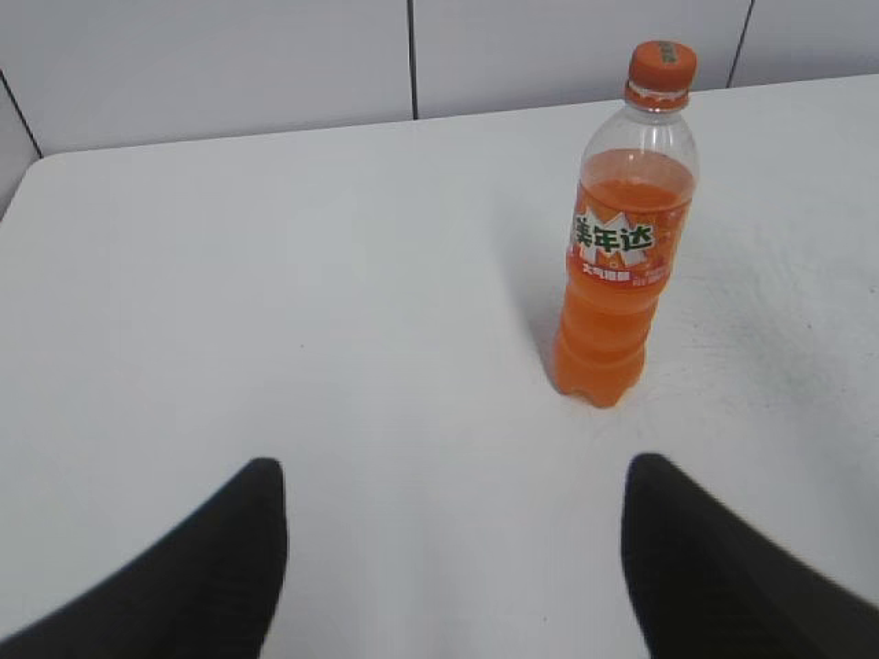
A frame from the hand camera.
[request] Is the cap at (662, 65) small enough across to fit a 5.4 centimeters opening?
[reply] Yes
